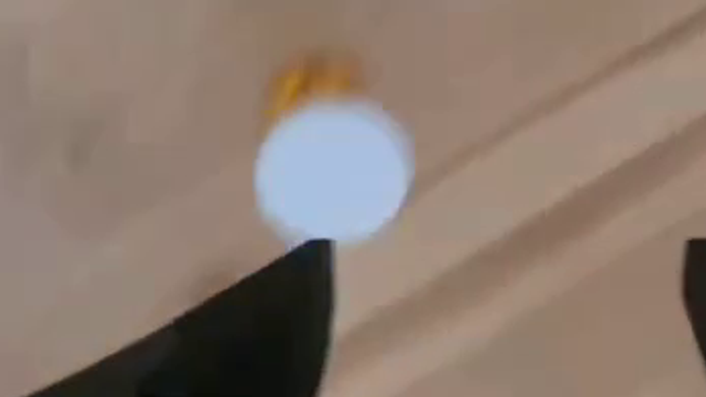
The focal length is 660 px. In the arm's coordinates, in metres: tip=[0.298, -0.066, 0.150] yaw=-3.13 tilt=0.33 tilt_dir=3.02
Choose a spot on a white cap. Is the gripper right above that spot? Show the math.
White cap: pixel (336, 167)
Spot straight below the gripper: (343, 54)
Error right in the image ≈ -0.014 m
Error up in the image ≈ -0.018 m
Image right, in the arm's axes = (cos(yaw), sin(yaw)) = (cos(-3.13), sin(-3.13)) = (-1.000, -0.012)
Image up, in the arm's axes = (-sin(yaw), cos(yaw)) = (0.012, -1.000)
Move = error right × image right + error up × image up = -0.014 × (-1.000, -0.012) + (-0.018) × (0.012, -1.000) = (0.014, 0.018) m
Target = tip + move = (0.298, -0.066) + (0.014, 0.018) = (0.312, -0.048) m
Distance to move = √(0.014² + 0.018²) = 0.023 m
Lined up (within 0.02 m)? 0.023 ≥ 0.02, so no
